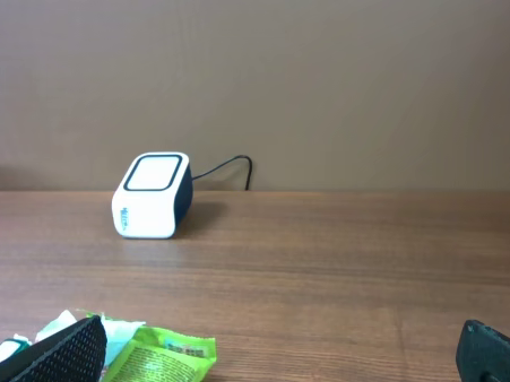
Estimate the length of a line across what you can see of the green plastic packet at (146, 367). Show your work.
Real span ≈ 6.7 cm
Opposite edges: (112, 363), (204, 376)
Span in pixels = sqrt((204 - 112)^2 + (376 - 363)^2) = 93 px
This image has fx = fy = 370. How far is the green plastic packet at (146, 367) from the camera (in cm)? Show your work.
Depth = focal length * real span / span in pixels = 370 * 6.7 / 93 = 26.7 cm
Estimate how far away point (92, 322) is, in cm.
8.9
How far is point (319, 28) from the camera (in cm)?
52.2
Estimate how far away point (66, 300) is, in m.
0.397
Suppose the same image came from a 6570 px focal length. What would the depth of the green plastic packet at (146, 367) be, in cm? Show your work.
Depth = focal length * real span / span in pixels = 6570 * 6.7 / 93 = 473.3 cm
